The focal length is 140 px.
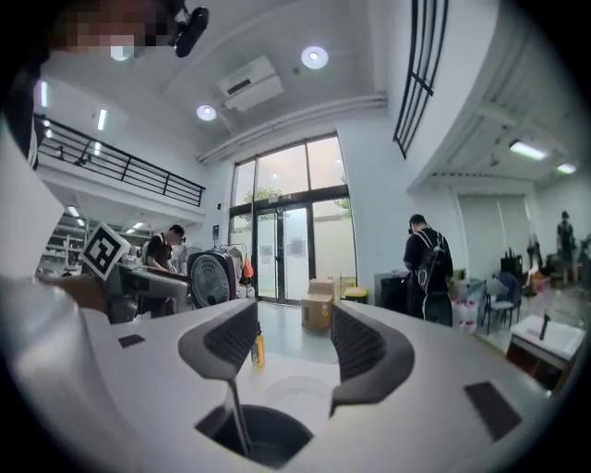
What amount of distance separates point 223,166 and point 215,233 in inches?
92.64

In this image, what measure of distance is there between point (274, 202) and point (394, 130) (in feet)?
10.868

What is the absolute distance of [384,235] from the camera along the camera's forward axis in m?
2.360

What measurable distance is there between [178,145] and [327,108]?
15.271 ft

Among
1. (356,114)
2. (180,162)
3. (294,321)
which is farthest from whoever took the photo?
(180,162)

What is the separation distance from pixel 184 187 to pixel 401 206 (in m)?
5.890

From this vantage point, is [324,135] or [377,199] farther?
[324,135]

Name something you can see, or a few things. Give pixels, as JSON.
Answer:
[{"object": "pot", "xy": [250, 433]}]

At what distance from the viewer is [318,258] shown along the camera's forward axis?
3.035m

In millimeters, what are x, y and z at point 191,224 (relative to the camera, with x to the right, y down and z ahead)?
(-3854, -308, 4409)

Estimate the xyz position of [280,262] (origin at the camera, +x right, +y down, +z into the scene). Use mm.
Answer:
(-395, 718, 3327)

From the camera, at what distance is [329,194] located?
312.2 cm

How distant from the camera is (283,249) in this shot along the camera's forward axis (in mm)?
3341

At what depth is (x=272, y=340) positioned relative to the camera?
5.716 feet

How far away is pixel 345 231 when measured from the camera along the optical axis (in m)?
2.911

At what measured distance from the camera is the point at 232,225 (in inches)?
159.68

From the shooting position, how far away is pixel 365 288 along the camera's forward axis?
230.3 centimetres

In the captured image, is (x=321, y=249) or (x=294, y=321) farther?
(x=321, y=249)
